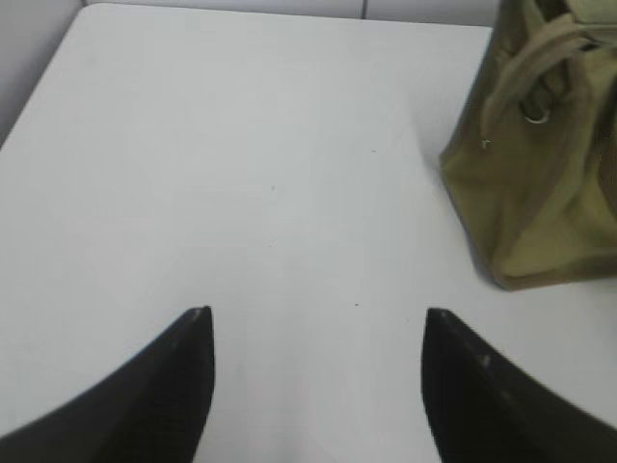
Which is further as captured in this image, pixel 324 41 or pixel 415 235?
pixel 324 41

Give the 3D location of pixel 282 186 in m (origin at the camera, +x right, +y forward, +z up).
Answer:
(-0.025, 0.454, 0.028)

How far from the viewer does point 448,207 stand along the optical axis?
448 millimetres

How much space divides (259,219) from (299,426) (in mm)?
179

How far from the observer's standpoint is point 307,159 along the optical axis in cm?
47.9

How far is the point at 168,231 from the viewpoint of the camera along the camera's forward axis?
41.4cm

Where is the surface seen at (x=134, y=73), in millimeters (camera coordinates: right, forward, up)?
(-201, 552, 164)

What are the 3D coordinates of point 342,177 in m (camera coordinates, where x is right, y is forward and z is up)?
(0.034, 0.465, 0.037)

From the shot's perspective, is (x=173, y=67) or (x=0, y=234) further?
(x=173, y=67)

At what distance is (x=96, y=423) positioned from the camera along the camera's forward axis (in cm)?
7.0

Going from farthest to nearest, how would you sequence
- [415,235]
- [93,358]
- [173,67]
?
[173,67] → [415,235] → [93,358]

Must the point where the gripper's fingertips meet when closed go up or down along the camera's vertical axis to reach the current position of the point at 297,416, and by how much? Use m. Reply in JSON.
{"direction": "down", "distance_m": 0.101}

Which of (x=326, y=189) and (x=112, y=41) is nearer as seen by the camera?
(x=326, y=189)

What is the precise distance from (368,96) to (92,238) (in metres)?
0.33

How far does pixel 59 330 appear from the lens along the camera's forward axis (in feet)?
1.15

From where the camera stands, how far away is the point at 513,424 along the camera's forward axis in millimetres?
71

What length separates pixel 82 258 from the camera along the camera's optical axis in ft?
1.29

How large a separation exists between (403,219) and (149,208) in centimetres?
23.1

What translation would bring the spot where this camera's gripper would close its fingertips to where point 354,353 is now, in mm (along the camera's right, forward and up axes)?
(31, 234, -67)

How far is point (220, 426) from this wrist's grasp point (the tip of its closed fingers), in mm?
231

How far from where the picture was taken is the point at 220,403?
0.33m

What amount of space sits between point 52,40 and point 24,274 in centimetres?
34.8

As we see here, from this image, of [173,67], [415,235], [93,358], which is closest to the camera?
[93,358]

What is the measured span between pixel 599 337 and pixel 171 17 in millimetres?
600

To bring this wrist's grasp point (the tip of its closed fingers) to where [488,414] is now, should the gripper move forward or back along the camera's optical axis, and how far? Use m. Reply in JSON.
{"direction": "back", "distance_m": 0.040}

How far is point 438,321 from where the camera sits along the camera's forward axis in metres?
0.11

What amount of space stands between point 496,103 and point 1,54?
1.624 feet
